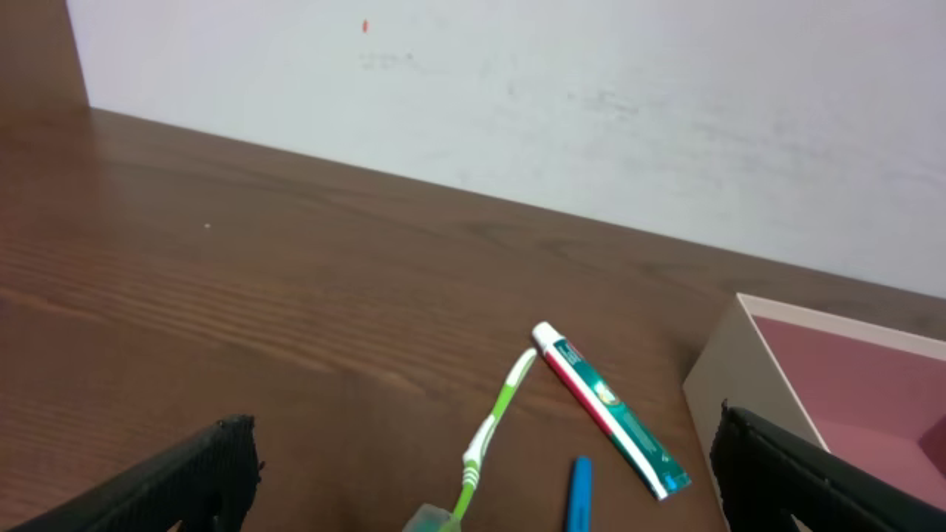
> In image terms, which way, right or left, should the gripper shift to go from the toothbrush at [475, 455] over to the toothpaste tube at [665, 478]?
right
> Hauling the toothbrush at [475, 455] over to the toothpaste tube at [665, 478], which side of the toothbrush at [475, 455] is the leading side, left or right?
right
